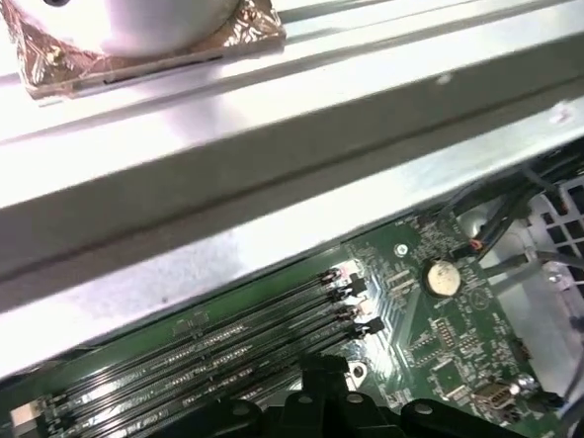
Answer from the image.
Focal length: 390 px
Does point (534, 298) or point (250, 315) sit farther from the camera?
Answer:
Point (534, 298).
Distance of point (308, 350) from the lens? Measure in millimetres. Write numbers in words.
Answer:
One hundred ninety-five millimetres.
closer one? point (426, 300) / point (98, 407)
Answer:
Point (98, 407).
